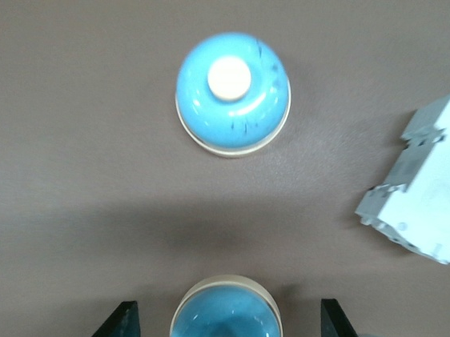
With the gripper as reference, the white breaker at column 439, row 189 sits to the right.
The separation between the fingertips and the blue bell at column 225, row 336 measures 1.8 cm.
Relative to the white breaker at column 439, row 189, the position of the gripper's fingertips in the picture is lower.
